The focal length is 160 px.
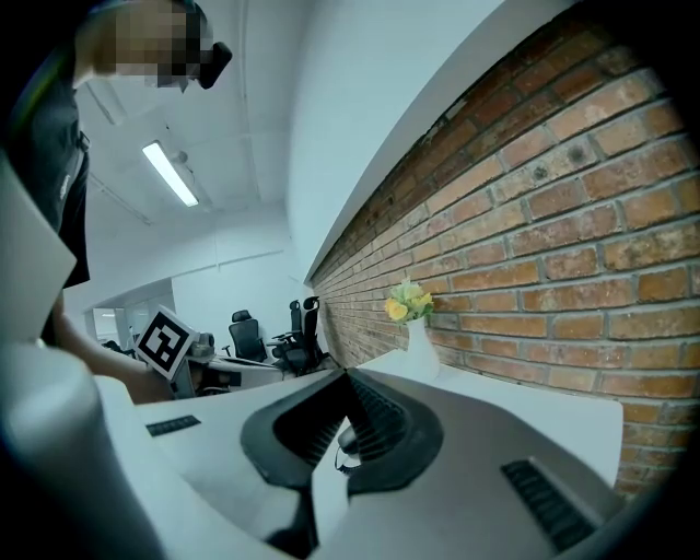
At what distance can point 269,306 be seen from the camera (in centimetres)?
261.4

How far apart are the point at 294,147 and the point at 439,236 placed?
1.579 m

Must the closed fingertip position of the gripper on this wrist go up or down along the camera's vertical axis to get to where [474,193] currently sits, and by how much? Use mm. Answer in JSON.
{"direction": "up", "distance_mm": 266}

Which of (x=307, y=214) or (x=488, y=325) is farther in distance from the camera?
(x=307, y=214)

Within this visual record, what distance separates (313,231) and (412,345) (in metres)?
1.051

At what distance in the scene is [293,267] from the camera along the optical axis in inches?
110.51

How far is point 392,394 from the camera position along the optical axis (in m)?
0.073

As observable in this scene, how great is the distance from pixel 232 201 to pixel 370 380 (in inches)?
140.88

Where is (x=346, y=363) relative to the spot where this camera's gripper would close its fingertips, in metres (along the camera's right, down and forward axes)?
(-0.040, 0.848, 1.679)

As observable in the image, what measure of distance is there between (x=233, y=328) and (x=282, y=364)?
1166 mm

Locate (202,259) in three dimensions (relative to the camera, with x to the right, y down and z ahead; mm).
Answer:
(-2552, -439, 2287)

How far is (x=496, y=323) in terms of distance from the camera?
316mm

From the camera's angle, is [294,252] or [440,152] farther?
[294,252]

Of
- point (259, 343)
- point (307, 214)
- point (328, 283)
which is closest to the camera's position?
point (307, 214)

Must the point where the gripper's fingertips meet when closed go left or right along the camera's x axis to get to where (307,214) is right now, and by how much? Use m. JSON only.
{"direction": "left", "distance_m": 0.336}

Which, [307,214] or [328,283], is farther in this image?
[328,283]

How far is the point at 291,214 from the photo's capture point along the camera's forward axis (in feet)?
7.280

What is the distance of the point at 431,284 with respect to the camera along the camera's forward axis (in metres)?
0.496

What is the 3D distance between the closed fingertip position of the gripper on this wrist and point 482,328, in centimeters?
42.9

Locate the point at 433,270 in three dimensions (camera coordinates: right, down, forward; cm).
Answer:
(25.7, -4.4, 47.5)

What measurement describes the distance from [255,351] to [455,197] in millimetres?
2878

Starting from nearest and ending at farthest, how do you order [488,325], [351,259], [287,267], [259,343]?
[488,325]
[351,259]
[259,343]
[287,267]

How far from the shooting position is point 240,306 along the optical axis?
96.43 inches

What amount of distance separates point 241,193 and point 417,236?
3152mm

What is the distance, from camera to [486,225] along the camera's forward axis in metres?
0.299

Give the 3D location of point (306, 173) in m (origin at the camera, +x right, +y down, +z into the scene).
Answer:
(-0.309, -0.796, 1.025)

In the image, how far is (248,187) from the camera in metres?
2.306
